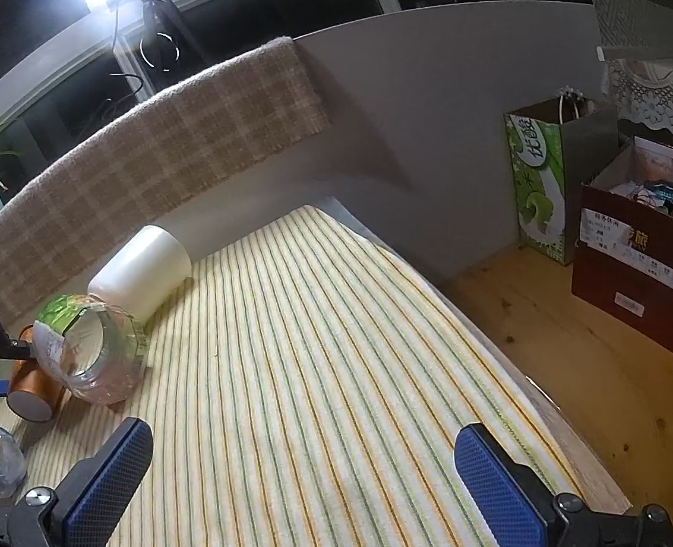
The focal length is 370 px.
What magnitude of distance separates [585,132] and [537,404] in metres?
0.49

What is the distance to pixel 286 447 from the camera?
0.17 meters

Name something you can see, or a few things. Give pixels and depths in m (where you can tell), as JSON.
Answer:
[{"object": "green printed bag", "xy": [535, 186], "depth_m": 0.526}, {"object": "dark red box", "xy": [654, 270]}]

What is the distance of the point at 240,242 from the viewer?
0.40m

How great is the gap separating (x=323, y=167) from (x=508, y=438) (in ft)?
1.26

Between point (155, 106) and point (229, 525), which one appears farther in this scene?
point (155, 106)

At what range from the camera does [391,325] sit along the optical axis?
0.22 metres

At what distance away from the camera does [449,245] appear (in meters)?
0.59

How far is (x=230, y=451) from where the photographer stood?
17.9cm

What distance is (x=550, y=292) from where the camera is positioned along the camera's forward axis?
0.52m

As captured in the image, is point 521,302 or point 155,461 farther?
point 521,302

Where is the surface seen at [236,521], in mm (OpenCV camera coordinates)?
(-47, 120, 143)

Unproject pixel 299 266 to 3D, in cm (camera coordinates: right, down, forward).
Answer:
(-3.2, -0.6, 31.6)

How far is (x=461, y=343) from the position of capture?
0.19 meters

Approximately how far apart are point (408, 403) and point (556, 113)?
636 mm

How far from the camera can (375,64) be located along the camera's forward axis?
16.21 inches

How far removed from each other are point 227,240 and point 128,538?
1.163 ft

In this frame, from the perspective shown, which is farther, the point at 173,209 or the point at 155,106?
the point at 173,209
